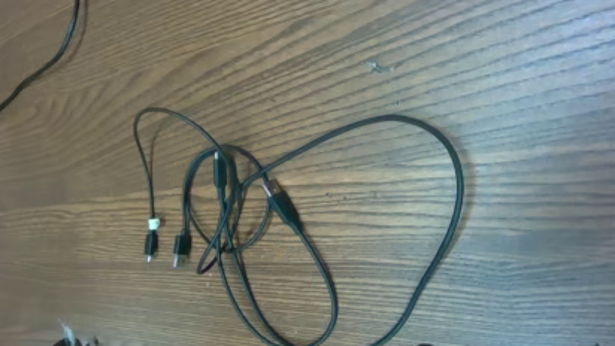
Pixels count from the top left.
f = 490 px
Any idea how far pixel (173, 227) is from pixel (433, 190), in cm? A rough figure will do.
25 centimeters
Give me the range from the camera to pixel (173, 227). Measure in cm. A rough figure will do.
47 centimeters
Need depth of pixel (315, 14) from the camera. Measure in cm. A rough figure will do.
37 centimeters
Not the pixel distance, the real one: how far is pixel (375, 73) from pixel (178, 32), in cm? A rough figure will do.
19 centimeters
Of pixel (366, 24) and pixel (178, 32), is the latter farther from the camera? Reply YES or NO.
YES
Give the depth of pixel (375, 73) relative to the camera. Measure in cm. A rough figure will do.
36 centimeters
Calculate the distance from pixel (315, 14) to pixel (366, 24). Measure in cm. A rough figure will do.
4 centimeters
What's the distance from my viewpoint to pixel (433, 190), in cm? A rough figure will do.
35 centimeters
